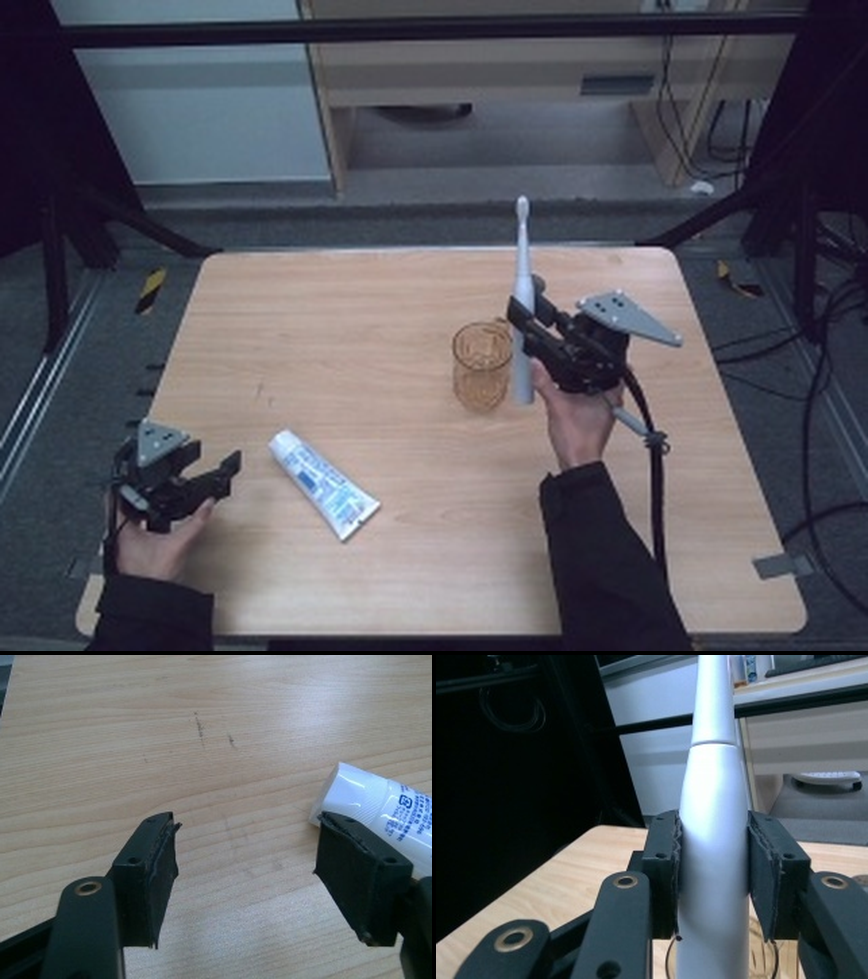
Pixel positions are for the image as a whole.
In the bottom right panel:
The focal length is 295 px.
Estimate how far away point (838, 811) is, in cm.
153.2
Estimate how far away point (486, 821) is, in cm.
121.1
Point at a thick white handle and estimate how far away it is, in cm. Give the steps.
Location: (711, 858)
Opposite edges: (680, 816), (747, 817)
Size in the image = √((747 − 680)² + (817 − 816)²) = 67 px
Actual size ≈ 2.2 cm
Depth = focal length × actual size ÷ size in the image = 295 × 2.2 ÷ 67 = 9.7 cm
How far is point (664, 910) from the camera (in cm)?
7.7
